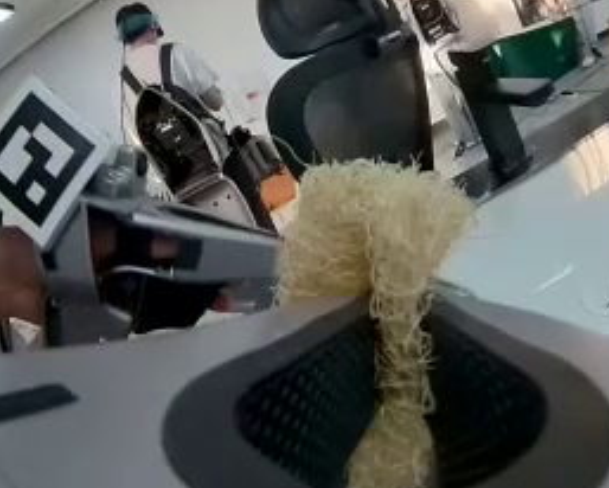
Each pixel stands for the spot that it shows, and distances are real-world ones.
<question>What distance separates the spot at pixel (x=117, y=202) from the spot at pixel (x=539, y=361)? Tell me briefly.</question>
<answer>About 0.7 ft.</answer>
<question>Tell me which of the spot at pixel (x=524, y=13) and the spot at pixel (x=117, y=202) sits nearer to the lens. Answer in a sentence.</question>
<answer>I'd say the spot at pixel (x=117, y=202).</answer>
<question>Judge whether the spot at pixel (x=240, y=81) lies more than 20 ft away from the camera.</question>
<answer>no</answer>
<question>How much depth separates the spot at pixel (x=539, y=361) from the spot at pixel (x=292, y=150)? Tell me briefly.</question>
<answer>Roughly 1.3 ft.</answer>
<question>Find the distance between the spot at pixel (x=261, y=95) and the camera. Tell me briefly.</question>
<answer>Around 10.6 ft.</answer>
<question>Compute the depth of the spot at pixel (x=558, y=31) in camera coordinates. Tell me briefly.</question>
<answer>Close to 7.0 ft.</answer>
